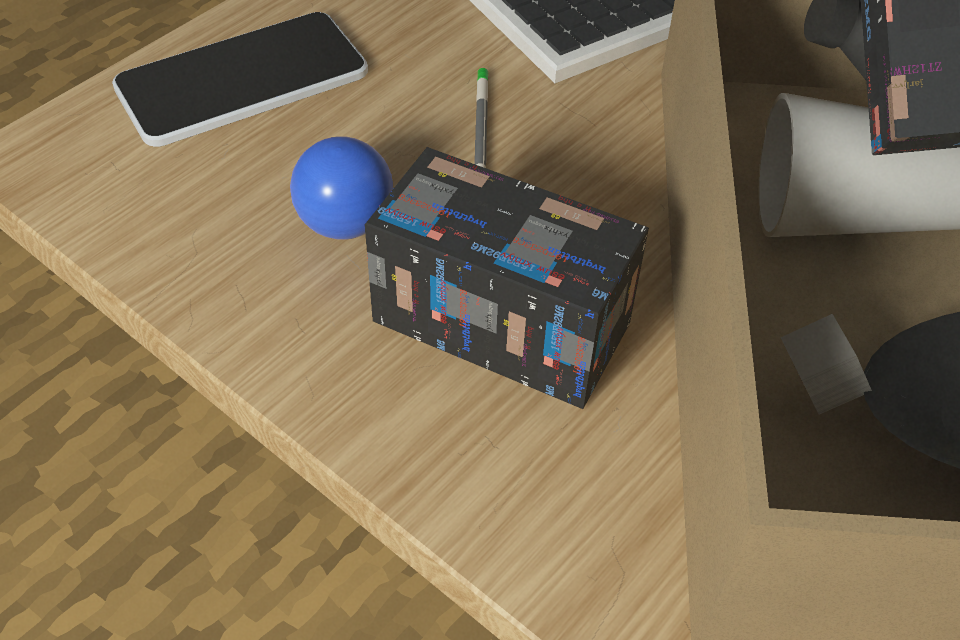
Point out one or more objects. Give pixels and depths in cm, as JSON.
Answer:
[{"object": "box", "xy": [504, 274], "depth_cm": 51.9}, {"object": "block", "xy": [826, 364], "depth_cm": 51.6}]

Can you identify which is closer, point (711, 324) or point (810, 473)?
point (711, 324)

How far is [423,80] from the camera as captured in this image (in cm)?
72.6

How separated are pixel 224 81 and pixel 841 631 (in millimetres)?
487

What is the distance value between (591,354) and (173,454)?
114.8 centimetres

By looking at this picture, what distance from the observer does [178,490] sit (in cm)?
152.1

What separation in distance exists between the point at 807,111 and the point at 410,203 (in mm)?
218

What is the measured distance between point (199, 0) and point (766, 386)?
192.1 centimetres

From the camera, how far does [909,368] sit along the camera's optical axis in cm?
55.2

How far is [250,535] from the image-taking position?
1480 mm

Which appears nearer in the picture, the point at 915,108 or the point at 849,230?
the point at 915,108

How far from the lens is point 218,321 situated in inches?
23.41

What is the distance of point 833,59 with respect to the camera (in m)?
0.708

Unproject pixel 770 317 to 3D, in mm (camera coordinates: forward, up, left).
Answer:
(601, 1, -156)

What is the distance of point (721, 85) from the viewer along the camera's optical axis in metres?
0.540

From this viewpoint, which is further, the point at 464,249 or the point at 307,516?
the point at 307,516

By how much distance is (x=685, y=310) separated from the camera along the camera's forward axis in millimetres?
566

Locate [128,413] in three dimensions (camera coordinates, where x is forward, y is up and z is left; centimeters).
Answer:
(159.8, -13.4, 50.3)
